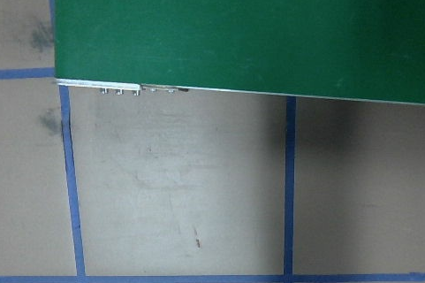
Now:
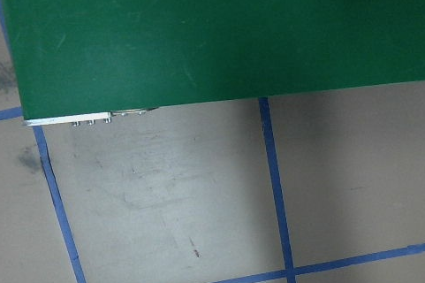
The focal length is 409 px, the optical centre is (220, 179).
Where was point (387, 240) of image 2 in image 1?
[390, 264]
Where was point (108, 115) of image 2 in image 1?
[137, 87]
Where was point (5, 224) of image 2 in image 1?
[15, 181]
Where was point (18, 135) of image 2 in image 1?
[44, 95]
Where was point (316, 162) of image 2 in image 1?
[333, 172]
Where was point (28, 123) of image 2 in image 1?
[57, 81]
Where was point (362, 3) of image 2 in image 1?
[408, 19]
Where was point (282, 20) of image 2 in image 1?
[325, 23]
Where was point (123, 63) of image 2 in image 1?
[162, 38]
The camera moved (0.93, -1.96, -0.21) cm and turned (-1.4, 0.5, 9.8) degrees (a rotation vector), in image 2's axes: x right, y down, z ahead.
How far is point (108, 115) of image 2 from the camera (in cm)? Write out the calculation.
Match in image 1: (137, 87)
Lens distortion: small
Without the rotation = (137, 87) rotated by (1.4, -0.5, -9.8) degrees = (117, 92)
Disparity in y = 92 - 115 = -23 px
Pixels from centre = 92 - 179 = -87 px
Depth = (focal length * move down - pixels from centre * move ahead) / disparity = (409 * (-1.96) - (-87) * (-0.21)) / (-23) = (-801.64 - 18.27) / (-23) = -819.91 / (-23) = 35.6 cm
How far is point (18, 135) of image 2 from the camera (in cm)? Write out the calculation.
Match in image 1: (44, 95)
Lens distortion: small
Without the rotation = (44, 95) rotated by (1.4, -0.5, -9.8) degrees = (26, 116)
Disparity in y = 116 - 135 = -19 px
Pixels from centre = 116 - 179 = -63 px
Depth = (focal length * move down - pixels from centre * move ahead) / disparity = (409 * (-1.96) - (-63) * (-0.21)) / (-19) = (-801.64 - 13.23) / (-19) = -814.87 / (-19) = 42.9 cm
